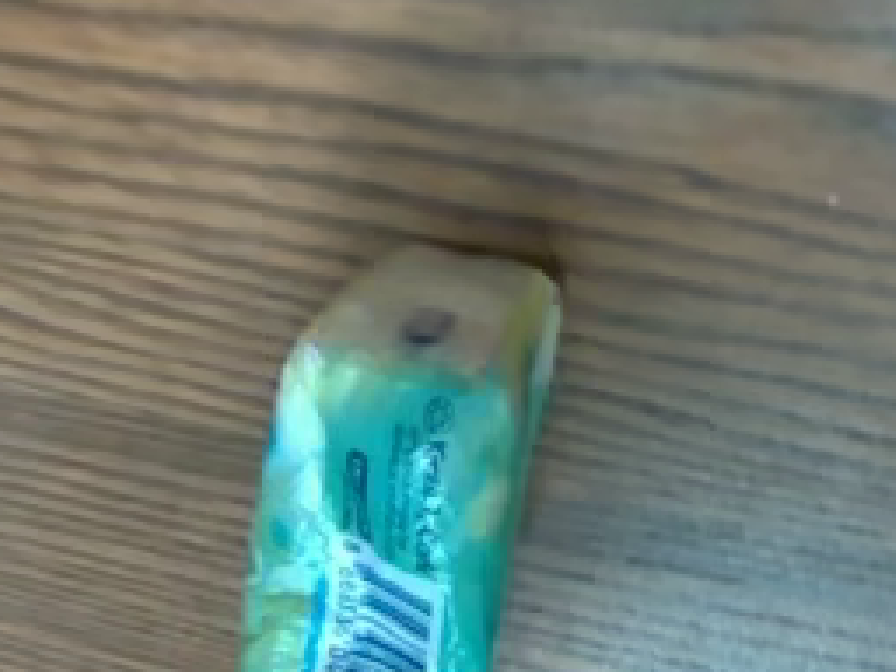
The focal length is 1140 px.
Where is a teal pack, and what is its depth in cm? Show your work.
Pixel: (411, 393)
Edge pixels: (254, 534), (505, 583)
Size in the image = √((505 - 254)² + (583 - 534)²) = 256 px
Real size ≈ 3.1 cm
Distance from the camera = focal length · real size / size in the image = 1140 · 3.1 / 256 = 13.8 cm
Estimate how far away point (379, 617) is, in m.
0.14
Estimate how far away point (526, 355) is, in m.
0.15
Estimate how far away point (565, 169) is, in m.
0.17
